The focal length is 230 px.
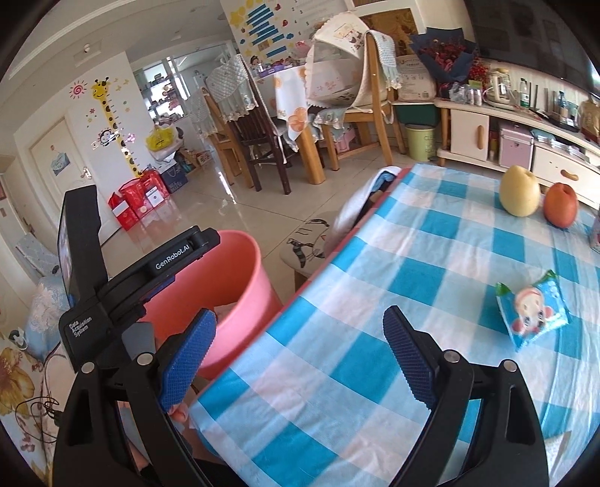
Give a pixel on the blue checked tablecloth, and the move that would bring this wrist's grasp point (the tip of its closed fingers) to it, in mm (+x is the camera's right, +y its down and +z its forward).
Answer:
(431,262), offset (158, -19, 120)

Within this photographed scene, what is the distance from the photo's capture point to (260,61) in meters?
1.868

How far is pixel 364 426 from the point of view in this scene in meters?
0.144

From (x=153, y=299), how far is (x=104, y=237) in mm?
3123

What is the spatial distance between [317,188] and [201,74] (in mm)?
4381

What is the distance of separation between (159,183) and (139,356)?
304.4 cm

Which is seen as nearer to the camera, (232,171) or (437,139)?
(437,139)

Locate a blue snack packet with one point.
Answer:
(532,314)

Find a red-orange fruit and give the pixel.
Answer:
[561, 203]

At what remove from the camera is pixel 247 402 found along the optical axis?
0.186 metres

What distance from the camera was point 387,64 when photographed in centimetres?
91.6

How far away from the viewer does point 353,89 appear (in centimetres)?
109.8

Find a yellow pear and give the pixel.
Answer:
[519,191]

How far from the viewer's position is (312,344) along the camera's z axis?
0.725ft

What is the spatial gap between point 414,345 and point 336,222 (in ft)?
0.970

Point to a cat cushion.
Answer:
[307, 243]

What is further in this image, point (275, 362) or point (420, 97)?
point (420, 97)

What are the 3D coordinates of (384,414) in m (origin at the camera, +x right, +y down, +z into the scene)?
(0.070, 0.140, 0.148)

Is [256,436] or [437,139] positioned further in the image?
[437,139]

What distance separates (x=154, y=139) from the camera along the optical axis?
2.321m

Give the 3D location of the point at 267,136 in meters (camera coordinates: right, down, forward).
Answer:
(-0.200, -0.659, 1.243)

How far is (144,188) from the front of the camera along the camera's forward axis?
2.285 m
